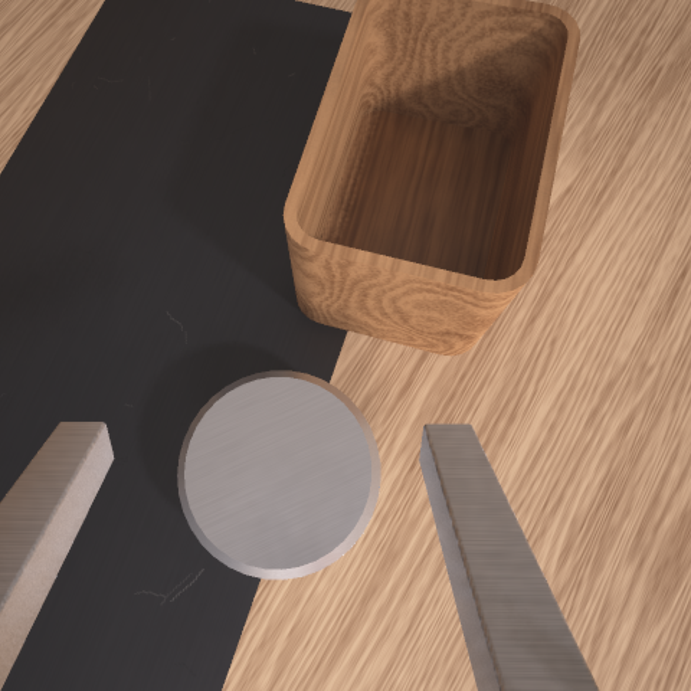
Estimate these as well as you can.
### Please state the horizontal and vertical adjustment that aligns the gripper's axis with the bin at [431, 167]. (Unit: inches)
right by 2.9, up by 0.5

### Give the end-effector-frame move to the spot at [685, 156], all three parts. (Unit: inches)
right by 8.4, up by 0.7, forward by 8.8

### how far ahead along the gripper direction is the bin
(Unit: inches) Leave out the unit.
8.7

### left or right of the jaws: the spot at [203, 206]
left

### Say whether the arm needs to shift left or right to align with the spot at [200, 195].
left

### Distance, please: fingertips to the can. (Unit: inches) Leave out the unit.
4.5

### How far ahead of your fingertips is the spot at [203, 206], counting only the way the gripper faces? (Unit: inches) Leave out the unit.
8.4

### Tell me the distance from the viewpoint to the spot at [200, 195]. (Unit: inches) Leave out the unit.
11.8

